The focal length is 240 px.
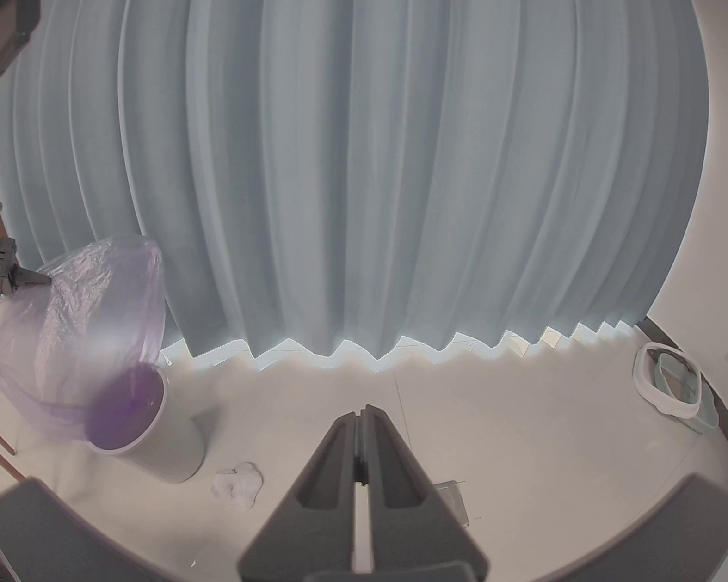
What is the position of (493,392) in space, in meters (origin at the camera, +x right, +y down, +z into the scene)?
(0.368, 0.287, 0.599)

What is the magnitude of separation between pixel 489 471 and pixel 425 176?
668 mm

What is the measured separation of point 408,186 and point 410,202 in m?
0.036

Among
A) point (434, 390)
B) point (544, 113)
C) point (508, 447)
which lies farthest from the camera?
point (434, 390)

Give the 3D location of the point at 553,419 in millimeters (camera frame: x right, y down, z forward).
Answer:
(523, 352, 499)

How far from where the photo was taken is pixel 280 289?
633 millimetres

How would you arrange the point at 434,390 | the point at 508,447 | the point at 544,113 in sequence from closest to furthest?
the point at 544,113, the point at 508,447, the point at 434,390

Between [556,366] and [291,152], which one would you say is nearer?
[291,152]

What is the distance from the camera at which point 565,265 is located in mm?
568

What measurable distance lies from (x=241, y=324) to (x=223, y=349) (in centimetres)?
17.9

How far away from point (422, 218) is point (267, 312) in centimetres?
47.9

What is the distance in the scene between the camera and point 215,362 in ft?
2.204

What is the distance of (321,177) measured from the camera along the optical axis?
0.439m

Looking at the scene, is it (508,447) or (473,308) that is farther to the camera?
(473,308)

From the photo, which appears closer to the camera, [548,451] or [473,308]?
[548,451]

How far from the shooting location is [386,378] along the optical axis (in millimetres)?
653

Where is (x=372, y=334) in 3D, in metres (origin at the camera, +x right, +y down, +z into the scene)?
(0.023, 0.124, 0.673)

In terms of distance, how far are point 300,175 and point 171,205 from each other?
1.075ft

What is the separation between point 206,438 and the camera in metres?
0.463

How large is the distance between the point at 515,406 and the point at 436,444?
26.1 cm

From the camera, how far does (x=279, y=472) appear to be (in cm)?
42.4

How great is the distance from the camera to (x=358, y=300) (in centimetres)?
64.2

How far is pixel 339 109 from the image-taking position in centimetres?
38.9
